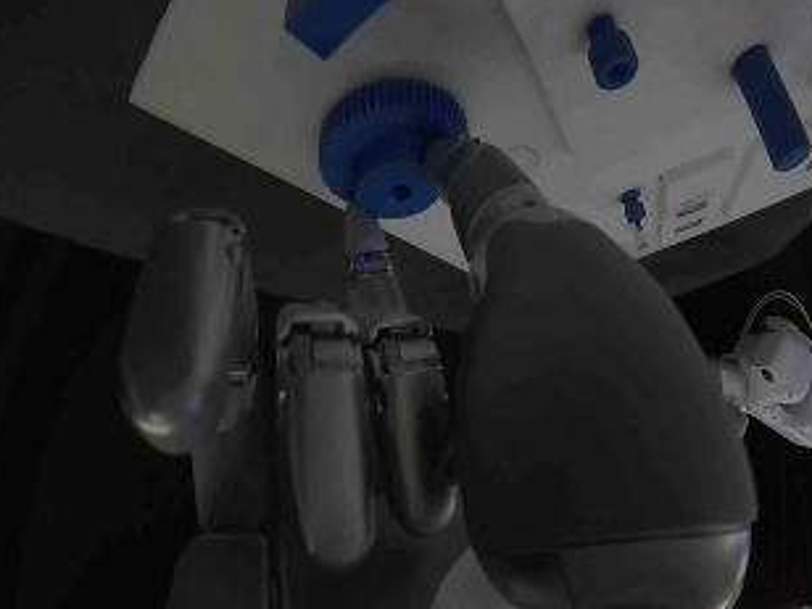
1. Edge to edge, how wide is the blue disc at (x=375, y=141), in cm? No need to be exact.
4
